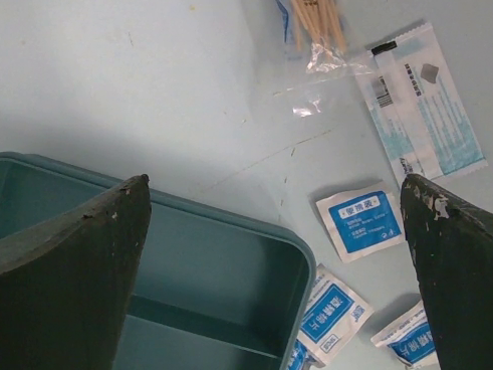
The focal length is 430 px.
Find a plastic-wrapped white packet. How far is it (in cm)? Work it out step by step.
Location: (358, 213)
Opposite edges: (352, 191), (374, 251)
Span in pixels = √((374 − 352)² + (251 − 191)²) = 64 px
Actual span ≈ 4.5 cm
Depth = focal length × actual span / span in pixels = 430 × 4.5 / 64 = 30.2 cm
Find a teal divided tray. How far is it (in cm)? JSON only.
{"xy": [226, 265], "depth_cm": 28.8}
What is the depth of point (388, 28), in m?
0.280
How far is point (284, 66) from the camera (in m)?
0.280
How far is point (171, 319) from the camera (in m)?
0.277
